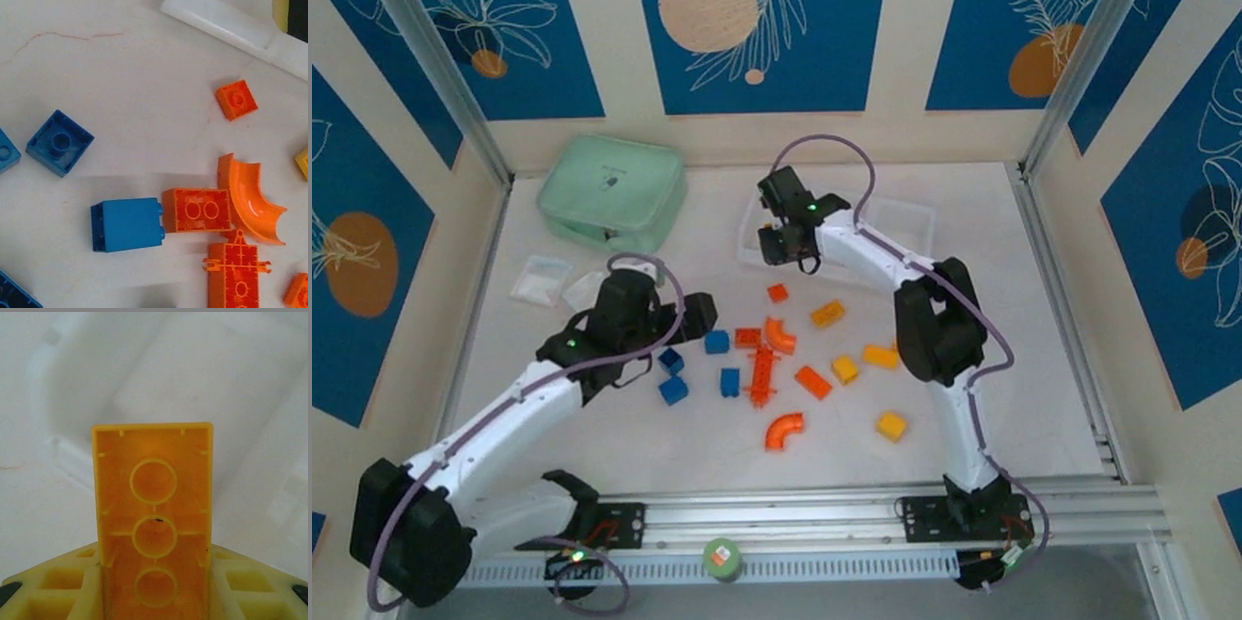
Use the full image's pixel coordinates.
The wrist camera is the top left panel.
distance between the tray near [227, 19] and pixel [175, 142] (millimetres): 126
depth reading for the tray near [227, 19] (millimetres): 306
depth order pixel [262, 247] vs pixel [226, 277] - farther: pixel [262, 247]
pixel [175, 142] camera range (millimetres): 285
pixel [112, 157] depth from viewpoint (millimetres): 260
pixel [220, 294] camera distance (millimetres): 250
